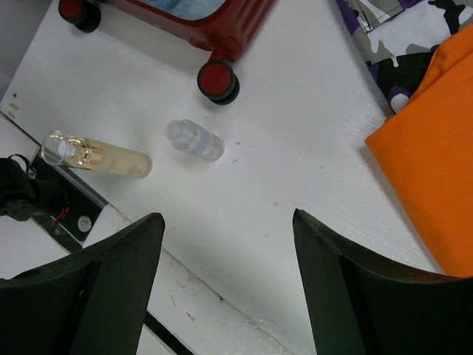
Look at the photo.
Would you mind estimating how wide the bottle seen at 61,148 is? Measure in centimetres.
3.8 centimeters

